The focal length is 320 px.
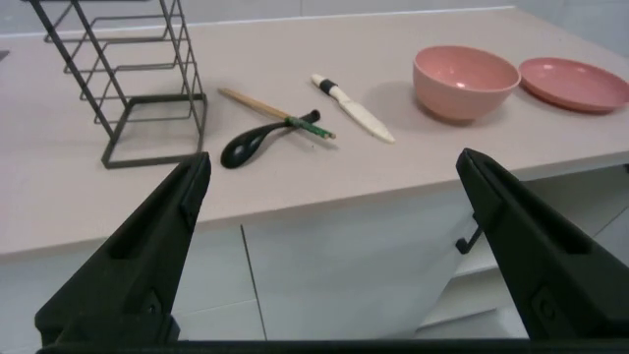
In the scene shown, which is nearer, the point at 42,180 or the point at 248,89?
the point at 42,180

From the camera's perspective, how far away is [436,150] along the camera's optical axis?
1.409ft

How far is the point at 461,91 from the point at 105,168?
45.8 centimetres

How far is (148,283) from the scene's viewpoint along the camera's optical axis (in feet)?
0.253

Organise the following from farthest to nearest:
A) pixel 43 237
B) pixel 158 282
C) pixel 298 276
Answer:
1. pixel 298 276
2. pixel 43 237
3. pixel 158 282

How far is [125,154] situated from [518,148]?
0.523 meters

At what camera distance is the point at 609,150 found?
444mm

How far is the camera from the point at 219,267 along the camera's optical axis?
42.1 cm

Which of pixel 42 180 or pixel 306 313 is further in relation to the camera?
pixel 306 313

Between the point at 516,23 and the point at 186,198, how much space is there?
1.019 m

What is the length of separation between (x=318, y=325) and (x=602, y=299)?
0.662 m

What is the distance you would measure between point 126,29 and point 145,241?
800 millimetres

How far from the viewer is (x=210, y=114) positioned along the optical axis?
1.570 ft

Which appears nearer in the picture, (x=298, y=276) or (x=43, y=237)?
(x=43, y=237)

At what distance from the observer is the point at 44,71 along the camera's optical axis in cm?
56.3

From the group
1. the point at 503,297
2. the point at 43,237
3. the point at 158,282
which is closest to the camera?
the point at 158,282

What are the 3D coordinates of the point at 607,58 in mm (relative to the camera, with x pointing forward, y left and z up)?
(683, -624, 260)

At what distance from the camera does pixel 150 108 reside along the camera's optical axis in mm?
485

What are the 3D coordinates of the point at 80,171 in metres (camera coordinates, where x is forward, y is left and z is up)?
(0.385, 0.286, 0.010)

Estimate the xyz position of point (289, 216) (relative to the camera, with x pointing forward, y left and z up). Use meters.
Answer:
(0.355, 0.029, -0.040)

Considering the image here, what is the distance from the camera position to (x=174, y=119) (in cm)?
46.2

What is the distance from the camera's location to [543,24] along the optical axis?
83.8cm

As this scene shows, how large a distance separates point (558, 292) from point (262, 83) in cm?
53.7
